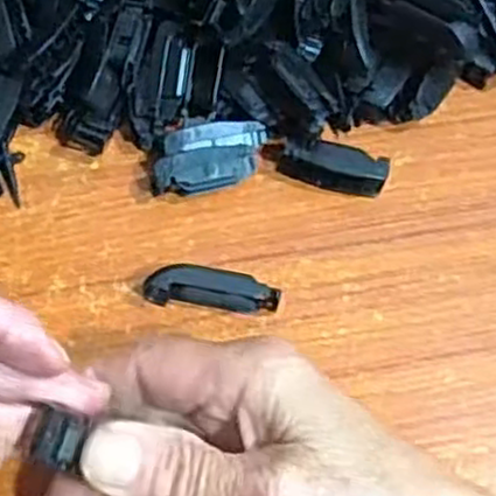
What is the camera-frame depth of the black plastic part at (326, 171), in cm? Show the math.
Opposite edges: (278, 155), (387, 179)
Real span parallel to the image plane: about 5.2 cm
Apparent span = sqrt((387 - 278)^2 + (179 - 155)^2) = 112 px
Focal length: about 830 px
Distance from the camera = focal length * real span / apparent span = 830 * 5.2 / 112 = 38.5 cm
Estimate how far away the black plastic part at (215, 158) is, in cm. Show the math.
Opposite edges: (153, 159), (259, 155)
Real span parallel to the image plane: about 4.9 cm
Apparent span = sqrt((259 - 153)^2 + (159 - 155)^2) = 106 px
Distance from the camera = focal length * real span / apparent span = 830 * 4.9 / 106 = 38.4 cm
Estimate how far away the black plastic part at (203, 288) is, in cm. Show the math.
Opposite edges: (143, 281), (281, 294)
Real span parallel to the image plane: about 5.8 cm
Apparent span = sqrt((281 - 143)^2 + (294 - 281)^2) = 139 px
Distance from the camera = focal length * real span / apparent span = 830 * 5.8 / 139 = 34.6 cm
